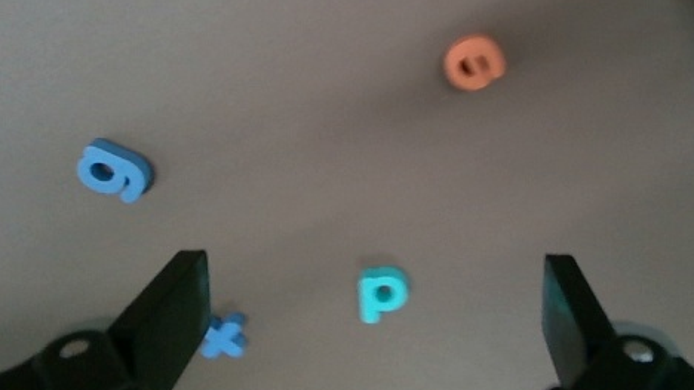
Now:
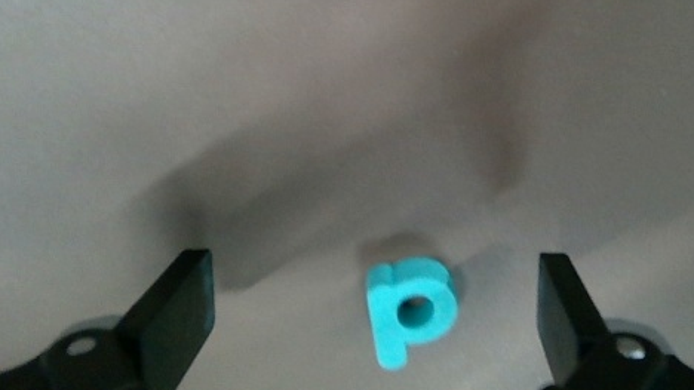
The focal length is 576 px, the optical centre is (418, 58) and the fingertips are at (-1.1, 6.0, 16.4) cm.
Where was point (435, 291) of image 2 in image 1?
[395, 283]
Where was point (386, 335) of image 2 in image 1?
[367, 305]
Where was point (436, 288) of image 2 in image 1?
[396, 282]
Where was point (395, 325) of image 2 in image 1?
[372, 300]
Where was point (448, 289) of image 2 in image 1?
[402, 283]
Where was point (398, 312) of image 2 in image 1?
[375, 293]
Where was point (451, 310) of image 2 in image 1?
[404, 294]
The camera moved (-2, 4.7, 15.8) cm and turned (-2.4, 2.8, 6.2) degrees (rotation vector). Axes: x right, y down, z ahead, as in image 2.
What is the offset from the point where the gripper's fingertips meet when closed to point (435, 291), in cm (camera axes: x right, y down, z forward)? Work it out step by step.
In image 1: (395, 283)
Lens distortion: small
With the camera's turn undone = (395, 283) rotated by (2.4, -2.8, -6.2) degrees = (390, 259)
Parallax in x = 390 − 435 = -45 px
Pixels from centre = 390 − 418 = -28 px
Depth = (focal length × move right − pixels from centre × move ahead) ÷ parallax = (576 × (-2) − (-28) × 15.8) ÷ (-45) = (-1152 − (-442.4)) ÷ (-45) = -709.6 ÷ (-45) = 15.8 cm
Right of the camera = (x − centre x) × depth ÷ focal length = (435 − 418) × 15.8 ÷ 576 = 0.5 cm
Down from the camera = (y − centre y) × depth ÷ focal length = (291 − 58) × 15.8 ÷ 576 = 6.4 cm
Offset = (right, down, depth) − fingertips = (0.5, 6.4, 15.8) − (-1.1, 6.0, 16.4) = (1.6, 0.4, -0.6) cm
Would closing now pinch that exact spot? yes
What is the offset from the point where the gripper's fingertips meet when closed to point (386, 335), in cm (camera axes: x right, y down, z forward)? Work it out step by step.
In image 1: (367, 305)
Lens distortion: small
With the camera's turn undone = (367, 305) rotated by (2.4, -2.8, -6.2) degrees = (365, 283)
Parallax in y = 283 − 335 = -52 px
Pixels from centre = 283 − 58 = 225 px
Depth = (focal length × move down − pixels from centre × move ahead) ÷ parallax = (576 × 4.7 − 225 × 15.8) ÷ (-52) = (2707.2 − 3555) ÷ (-52) = -847.8 ÷ (-52) = 16.3 cm
Right of the camera = (x − centre x) × depth ÷ focal length = (386 − 418) × 16.3 ÷ 576 = -0.9 cm
Down from the camera = (y − centre y) × depth ÷ focal length = (335 − 58) × 16.3 ÷ 576 = 7.8 cm
Offset = (right, down, depth) − fingertips = (-0.9, 7.8, 16.3) − (-1.1, 6.0, 16.4) = (0.2, 1.8, -0.1) cm
Would closing now pinch that exact spot? no
